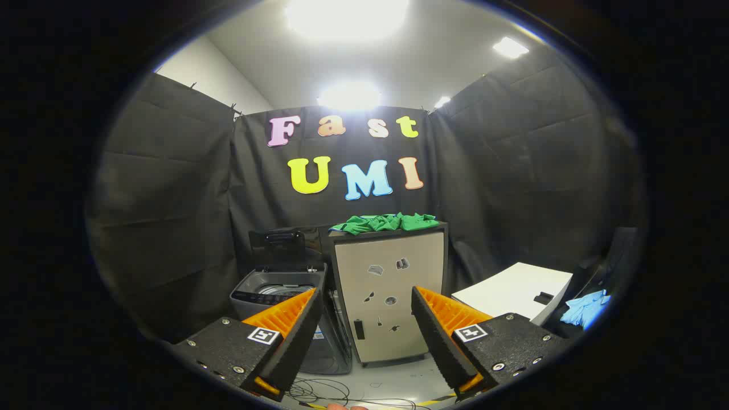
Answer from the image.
- Distance (the spot at pixel 477,166, the spot at pixel 434,250) (cm): 93.7
- the spot at pixel 331,88 or the spot at pixel 258,249 in front: spot at pixel 258,249
- the spot at pixel 384,230 camera depth (cm): 56.5
- the spot at pixel 434,250 z distance from camera (cm): 58.6
